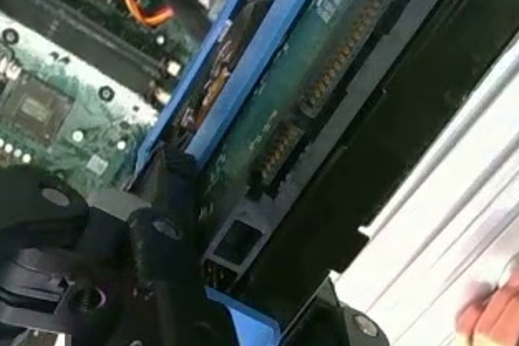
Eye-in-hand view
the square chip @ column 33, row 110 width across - 4.2 centimeters
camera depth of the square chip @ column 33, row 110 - 47.2 centimeters
